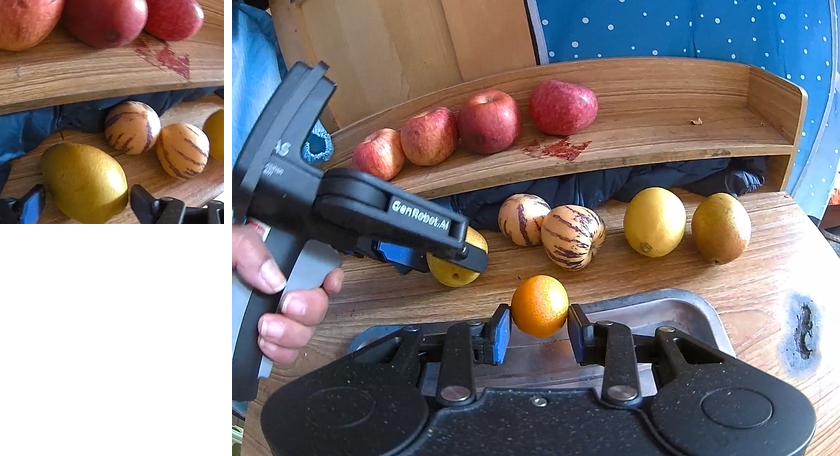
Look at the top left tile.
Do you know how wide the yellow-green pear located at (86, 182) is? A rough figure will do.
Looks like 2 in.

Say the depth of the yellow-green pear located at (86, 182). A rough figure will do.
Roughly 5 in from the viewpoint.

